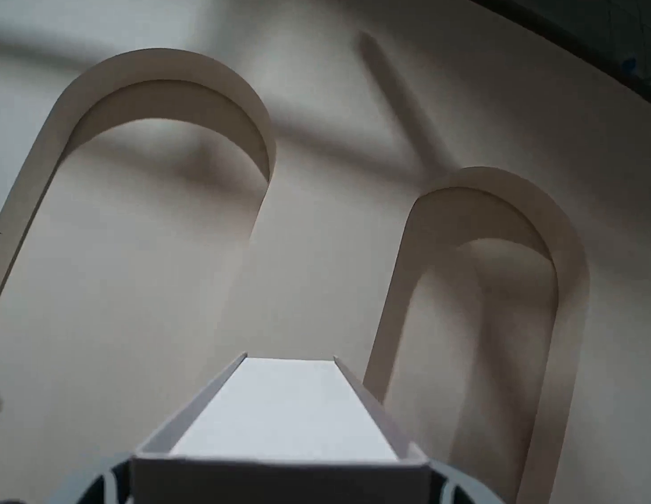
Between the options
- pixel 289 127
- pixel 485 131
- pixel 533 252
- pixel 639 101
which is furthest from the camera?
pixel 639 101

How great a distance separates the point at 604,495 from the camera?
4.708 ft

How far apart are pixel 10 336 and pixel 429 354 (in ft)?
5.032

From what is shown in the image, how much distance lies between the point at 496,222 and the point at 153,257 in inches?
54.72

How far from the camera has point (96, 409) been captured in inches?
52.11

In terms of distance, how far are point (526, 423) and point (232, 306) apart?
4.078ft

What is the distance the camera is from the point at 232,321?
1.331 metres

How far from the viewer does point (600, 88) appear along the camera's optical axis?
201.7 centimetres

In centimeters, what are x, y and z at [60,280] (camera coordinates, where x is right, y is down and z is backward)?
(-93.1, 8.0, -142.4)

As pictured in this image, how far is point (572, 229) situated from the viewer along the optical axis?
174.0 cm

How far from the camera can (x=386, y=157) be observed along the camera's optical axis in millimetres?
1625

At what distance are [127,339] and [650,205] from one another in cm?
224.2

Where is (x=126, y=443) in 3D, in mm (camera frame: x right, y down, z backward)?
(-662, 633, -1310)

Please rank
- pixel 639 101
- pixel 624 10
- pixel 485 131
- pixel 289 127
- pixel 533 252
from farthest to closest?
pixel 624 10, pixel 639 101, pixel 533 252, pixel 485 131, pixel 289 127

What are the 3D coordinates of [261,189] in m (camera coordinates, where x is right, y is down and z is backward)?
(-0.238, -0.247, -1.688)

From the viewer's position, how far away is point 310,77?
1.655 metres

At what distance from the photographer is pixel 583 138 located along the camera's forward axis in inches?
74.45

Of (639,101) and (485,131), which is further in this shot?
(639,101)

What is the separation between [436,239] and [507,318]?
43.1cm

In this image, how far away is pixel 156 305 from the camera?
1472mm

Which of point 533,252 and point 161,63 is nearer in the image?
point 161,63

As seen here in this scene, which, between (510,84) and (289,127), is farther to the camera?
(510,84)

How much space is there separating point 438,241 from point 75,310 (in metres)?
1.402
